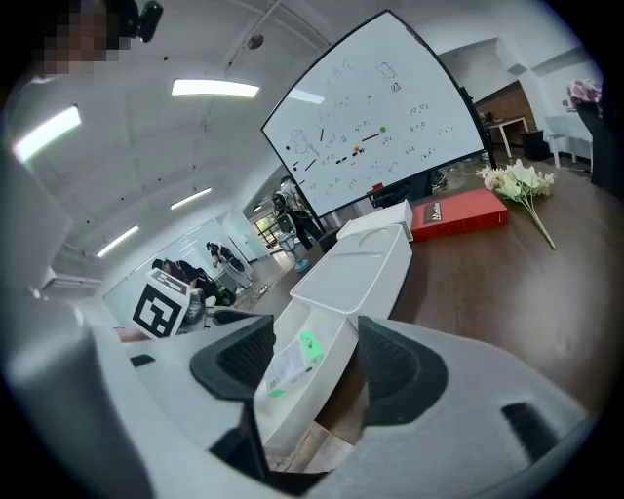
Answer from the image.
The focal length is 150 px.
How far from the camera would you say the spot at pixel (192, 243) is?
~372.5 centimeters
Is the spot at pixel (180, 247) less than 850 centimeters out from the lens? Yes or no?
Yes
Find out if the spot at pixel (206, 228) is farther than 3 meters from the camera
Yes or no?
Yes
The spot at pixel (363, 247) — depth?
~32.8 centimeters
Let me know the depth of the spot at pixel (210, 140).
~276.4 centimeters
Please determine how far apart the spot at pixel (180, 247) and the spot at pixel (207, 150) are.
~282.4 centimeters
